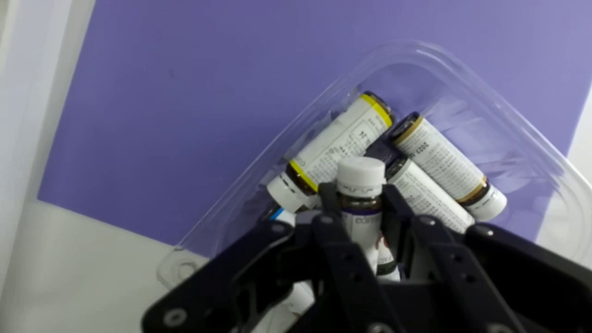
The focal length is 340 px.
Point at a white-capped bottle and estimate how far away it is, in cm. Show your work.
Pixel: (416, 138)
Opposite edges: (399, 123), (500, 213)
Size in the image = √((500 - 399)² + (213 - 123)²) = 135 px
True size ≈ 8.2 cm
Distance from the camera = focal length × true size / size in the image = 340 × 8.2 / 135 = 20.7 cm
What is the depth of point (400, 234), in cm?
14.2
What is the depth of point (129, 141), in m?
0.230
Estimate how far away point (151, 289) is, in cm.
23.5
